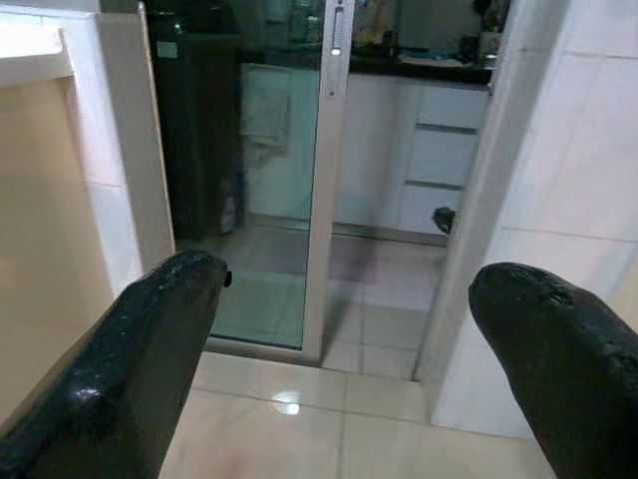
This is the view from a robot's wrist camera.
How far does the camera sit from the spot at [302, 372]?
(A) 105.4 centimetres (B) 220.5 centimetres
(A)

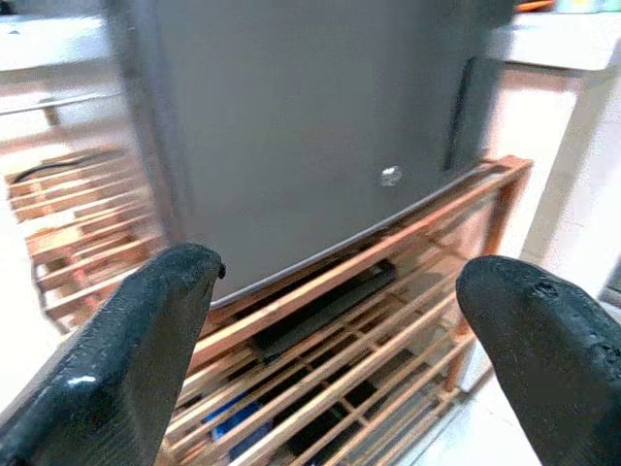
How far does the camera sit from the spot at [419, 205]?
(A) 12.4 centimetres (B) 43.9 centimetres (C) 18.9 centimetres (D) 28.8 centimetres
(B)

